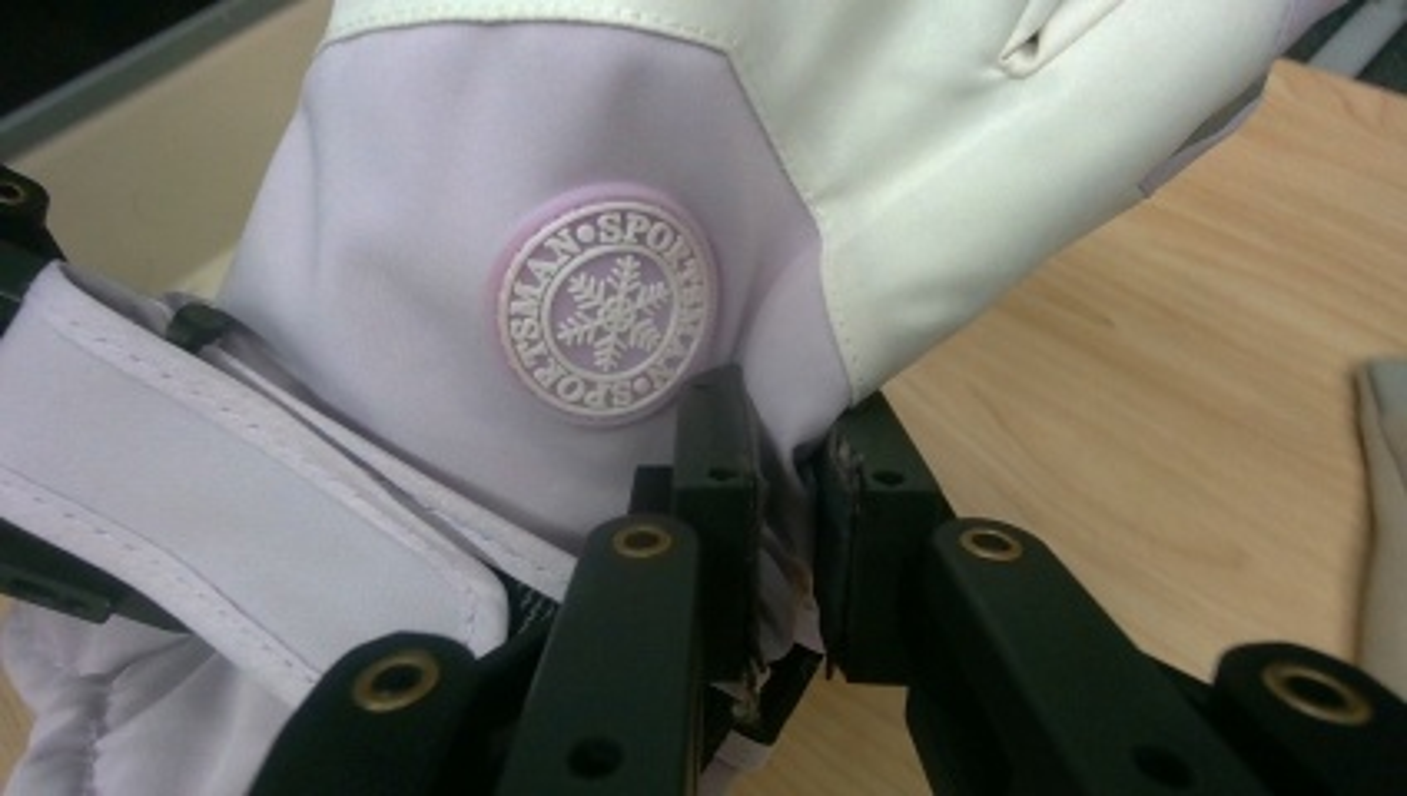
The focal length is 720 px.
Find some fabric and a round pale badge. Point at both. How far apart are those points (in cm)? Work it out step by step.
Fabric: at (602, 197), depth ≈ 8.4 cm
Round pale badge: at (608, 293), depth ≈ 8.8 cm
Offset in the image plane ≈ 1.1 cm
Depth offset = 8.8 - 8.4 = 0.4 cm
Straight-line distance = √(offset in the image plane² + depth offset²) = √(1.1² + 0.4²) = 1.2 cm
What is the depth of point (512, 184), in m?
0.08
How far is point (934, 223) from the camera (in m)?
0.09
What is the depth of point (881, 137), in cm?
8.6
